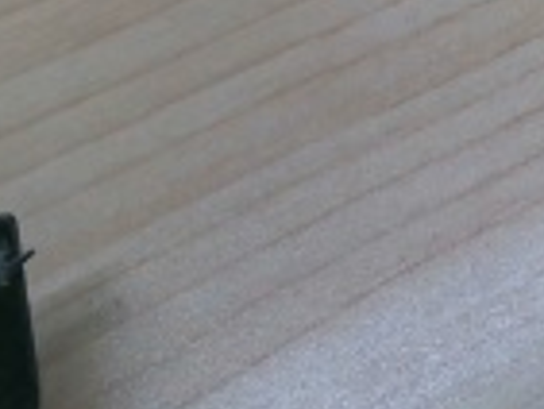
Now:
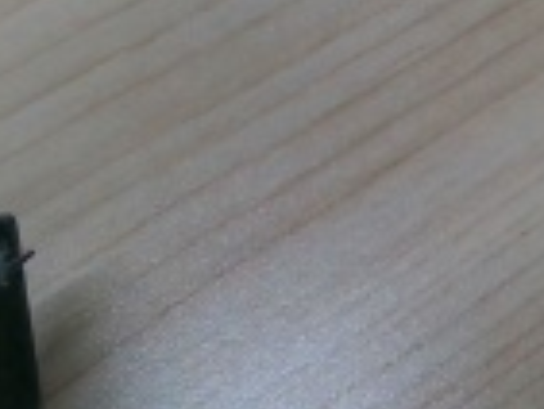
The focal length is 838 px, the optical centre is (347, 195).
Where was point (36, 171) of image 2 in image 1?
[225, 150]
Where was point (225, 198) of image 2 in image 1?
[412, 194]
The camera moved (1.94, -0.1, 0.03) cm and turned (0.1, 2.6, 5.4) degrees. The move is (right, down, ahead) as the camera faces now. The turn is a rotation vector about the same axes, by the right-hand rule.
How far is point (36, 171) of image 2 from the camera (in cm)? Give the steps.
Match in image 1: (225, 150)
Lens distortion: small
Without the rotation = (225, 150) rotated by (-0.1, -2.6, -5.4) degrees = (182, 165)
Shift in x = 182 - 36 = 146 px
Pixels from centre = 182 - 347 = -165 px
Depth = (focal length * move right - pixels from centre * move ahead) / shift = (838 * 1.94 - (-165) * 0.03) / 146 = (1625.72 - (-4.95)) / 146 = 1630.67 / 146 = 11.2 cm
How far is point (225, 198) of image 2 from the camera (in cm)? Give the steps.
Match in image 1: (412, 194)
Lens distortion: small
Without the rotation = (412, 194) rotated by (-0.1, -2.6, -5.4) degrees = (374, 191)
Shift in x = 374 - 225 = 149 px
Pixels from centre = 374 - 347 = 27 px
Depth = (focal length * move right - pixels from centre * move ahead) / shift = (838 * 1.94 - 27 * 0.03) / 149 = (1625.72 - 0.81) / 149 = 1624.91 / 149 = 10.9 cm
